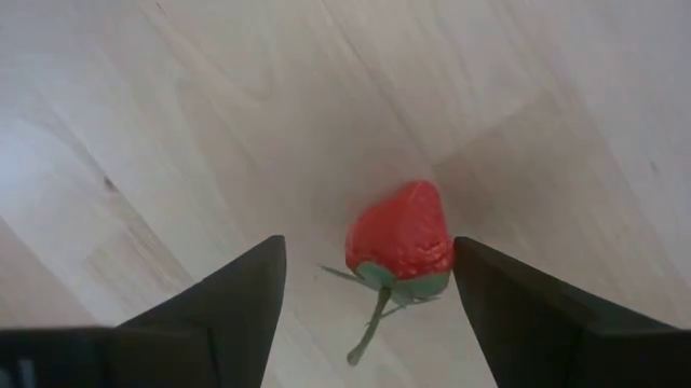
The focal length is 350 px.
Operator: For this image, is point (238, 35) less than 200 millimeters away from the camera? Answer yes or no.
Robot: Yes
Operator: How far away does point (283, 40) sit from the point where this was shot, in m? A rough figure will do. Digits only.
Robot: 0.10
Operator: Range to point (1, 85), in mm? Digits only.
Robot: 116
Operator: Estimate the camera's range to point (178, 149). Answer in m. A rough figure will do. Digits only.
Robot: 0.12
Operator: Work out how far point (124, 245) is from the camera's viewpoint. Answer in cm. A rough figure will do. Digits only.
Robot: 13
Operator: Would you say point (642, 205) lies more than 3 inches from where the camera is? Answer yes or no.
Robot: Yes
